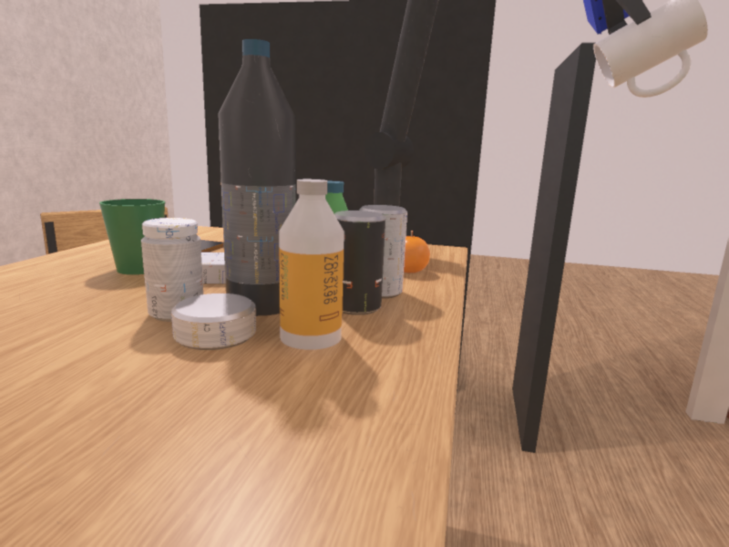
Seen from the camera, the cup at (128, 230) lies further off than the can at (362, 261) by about 128 mm.
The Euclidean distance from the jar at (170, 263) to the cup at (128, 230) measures 224 mm.
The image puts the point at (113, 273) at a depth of 723 mm.
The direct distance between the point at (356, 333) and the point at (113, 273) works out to 430 mm.
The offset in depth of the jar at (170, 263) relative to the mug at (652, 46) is -78 mm.
